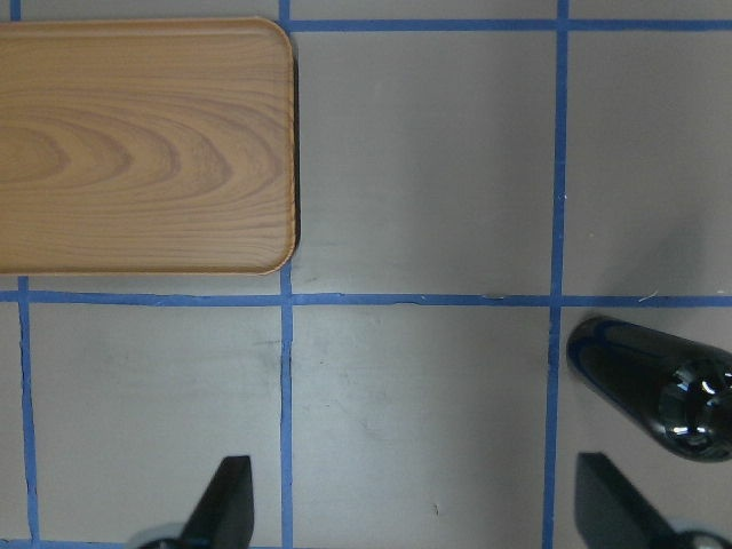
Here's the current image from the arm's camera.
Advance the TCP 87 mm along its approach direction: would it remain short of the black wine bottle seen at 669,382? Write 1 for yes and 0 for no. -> 1
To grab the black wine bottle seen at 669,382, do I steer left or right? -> The black wine bottle seen at 669,382? right.
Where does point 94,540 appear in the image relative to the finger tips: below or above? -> In the image, point 94,540 is below the finger tips.
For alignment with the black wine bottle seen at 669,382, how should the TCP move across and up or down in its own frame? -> The gripper should go 171 mm right and 24 mm down.
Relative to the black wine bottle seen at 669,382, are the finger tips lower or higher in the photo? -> In the photo, the finger tips appear lower than the black wine bottle seen at 669,382.
